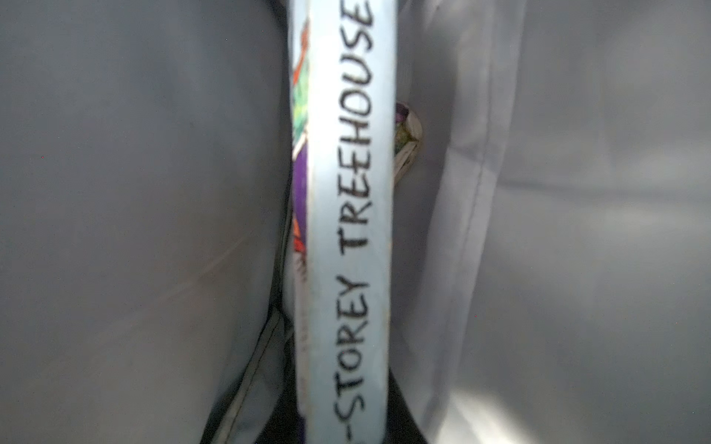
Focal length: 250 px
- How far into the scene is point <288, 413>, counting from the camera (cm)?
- 6.1 centimetres
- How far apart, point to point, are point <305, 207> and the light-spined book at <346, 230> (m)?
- 0.010 metres
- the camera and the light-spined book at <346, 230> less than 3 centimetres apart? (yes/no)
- no
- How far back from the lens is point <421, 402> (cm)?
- 6.7 centimetres
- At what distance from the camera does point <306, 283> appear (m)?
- 0.051 metres
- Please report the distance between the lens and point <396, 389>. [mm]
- 65 millimetres
